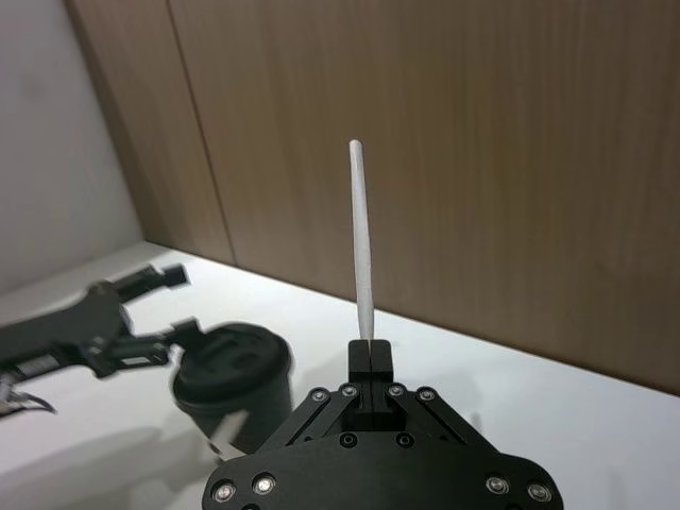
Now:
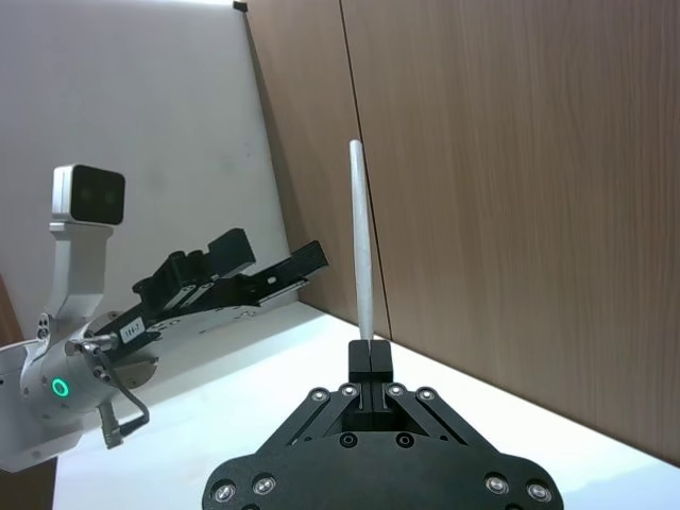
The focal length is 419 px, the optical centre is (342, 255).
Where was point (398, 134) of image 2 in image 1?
[216, 48]
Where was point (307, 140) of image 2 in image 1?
[126, 59]
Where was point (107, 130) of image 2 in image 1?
out of view
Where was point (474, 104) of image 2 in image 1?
[280, 14]
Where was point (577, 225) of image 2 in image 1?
[373, 133]
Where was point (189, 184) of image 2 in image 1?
out of view
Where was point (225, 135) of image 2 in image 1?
[23, 50]
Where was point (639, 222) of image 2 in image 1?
[416, 125]
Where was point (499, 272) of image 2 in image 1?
[318, 185]
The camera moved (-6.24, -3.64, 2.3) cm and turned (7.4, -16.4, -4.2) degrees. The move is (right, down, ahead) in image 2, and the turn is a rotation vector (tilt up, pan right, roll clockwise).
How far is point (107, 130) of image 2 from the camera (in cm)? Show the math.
In image 1: out of view, so can't triangulate
Depth ≈ 80.3 cm
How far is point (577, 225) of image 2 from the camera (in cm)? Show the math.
In image 1: (373, 133)
Lens distortion: small
With the camera's turn undone = (373, 133) rotated by (-7.4, 16.4, 4.2) degrees = (504, 191)
Parallax in x = 504 - 577 = -73 px
Pixels from centre = 504 - 342 = 162 px
Depth = (focal length * move right - pixels from centre * move ahead) / parallax = (419 * (-6.24) - 162 * 2.3) / (-73) = (-2614.56 - 372.6) / (-73) = -2987.16 / (-73) = 40.9 cm
